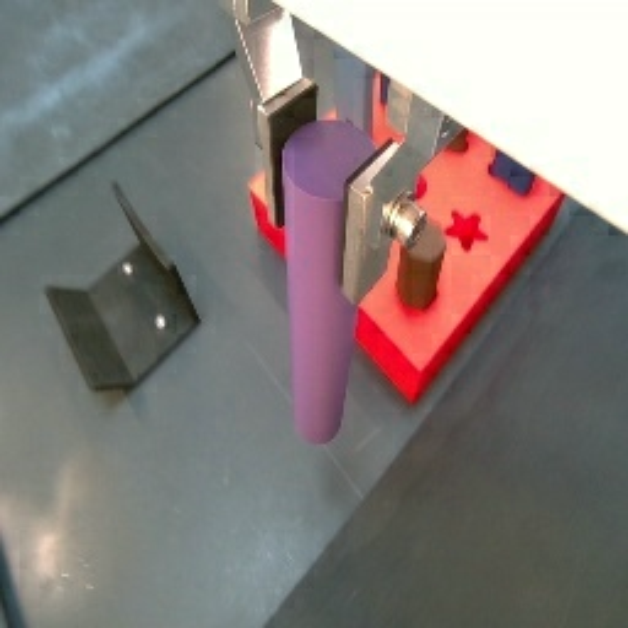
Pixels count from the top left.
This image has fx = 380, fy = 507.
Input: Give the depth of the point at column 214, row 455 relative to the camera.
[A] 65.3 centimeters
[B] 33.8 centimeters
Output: [B] 33.8 centimeters
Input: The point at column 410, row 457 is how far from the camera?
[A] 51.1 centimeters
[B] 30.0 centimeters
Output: [B] 30.0 centimeters
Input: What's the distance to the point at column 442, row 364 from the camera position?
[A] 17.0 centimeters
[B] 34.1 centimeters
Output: [B] 34.1 centimeters
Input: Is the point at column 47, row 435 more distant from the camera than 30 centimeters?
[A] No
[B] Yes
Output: [B] Yes
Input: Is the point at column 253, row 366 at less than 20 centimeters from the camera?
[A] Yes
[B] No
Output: [B] No
